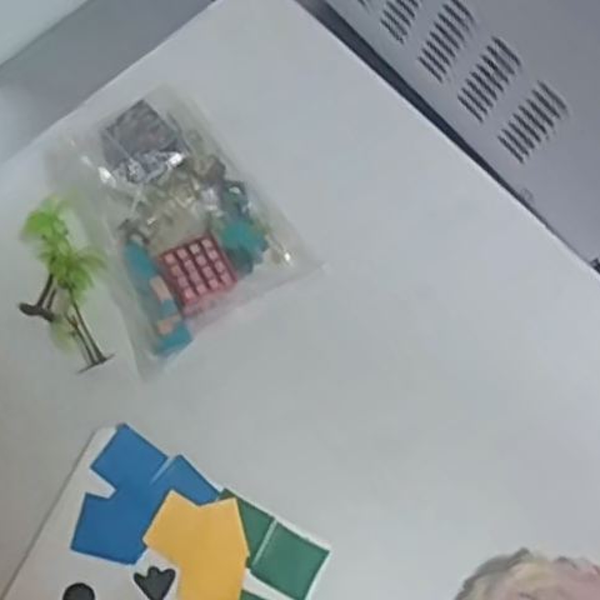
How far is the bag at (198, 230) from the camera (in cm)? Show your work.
Edges: (102, 117), (228, 313)
True size ~ 15.6 cm
Size in pixels = sqrt((228 - 102)**2 + (313 - 117)**2) = 233 px
Focal length ~ 870 px
Distance = focal length * true size / size in pixels = 870 * 15.6 / 233 = 58.2 cm
